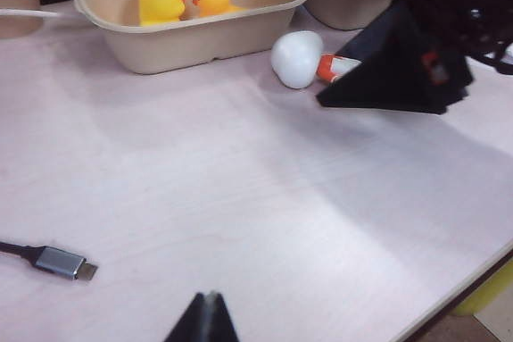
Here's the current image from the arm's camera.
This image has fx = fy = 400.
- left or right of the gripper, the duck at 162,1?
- Looks like left.
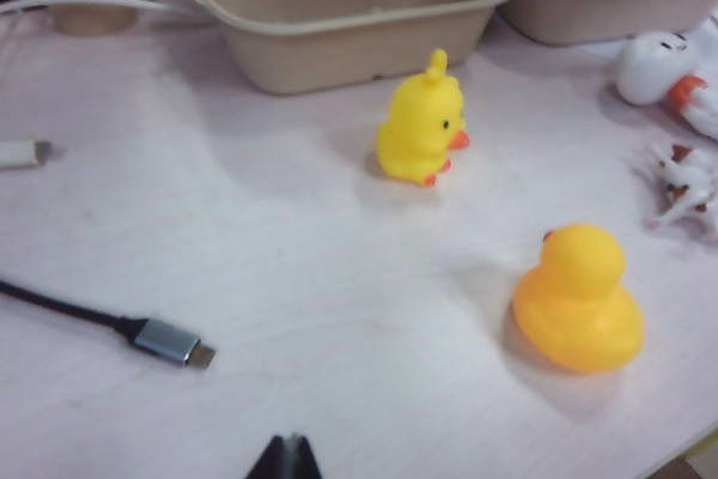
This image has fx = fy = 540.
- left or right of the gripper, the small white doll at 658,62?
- Looks like right.
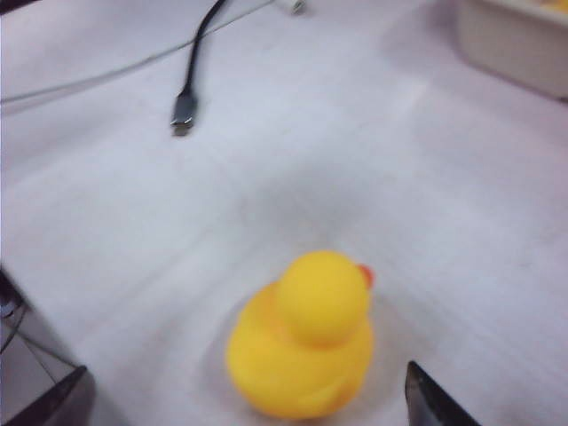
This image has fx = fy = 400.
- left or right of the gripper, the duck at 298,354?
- Looks like right.
